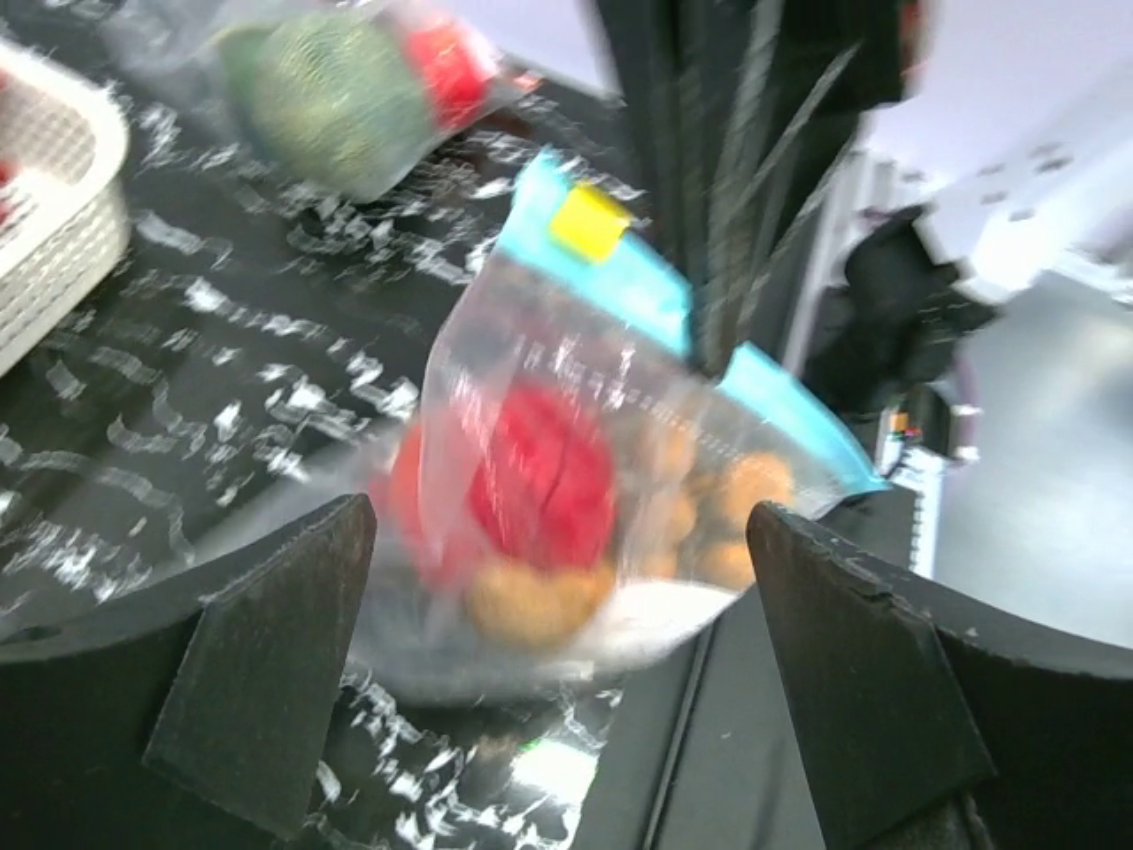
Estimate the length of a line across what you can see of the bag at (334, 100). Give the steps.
Actual span ≈ 28.8 cm
Endpoints: (165, 100), (514, 100)
Span in pixels = 514 - 165 = 349 px
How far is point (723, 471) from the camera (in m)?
0.194
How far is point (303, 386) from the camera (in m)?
0.452
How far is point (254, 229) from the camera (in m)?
0.511
